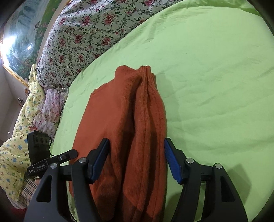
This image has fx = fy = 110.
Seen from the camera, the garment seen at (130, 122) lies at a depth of 121 millimetres.
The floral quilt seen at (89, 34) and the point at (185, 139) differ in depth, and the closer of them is the point at (185, 139).
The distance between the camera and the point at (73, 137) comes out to 340 millimetres.
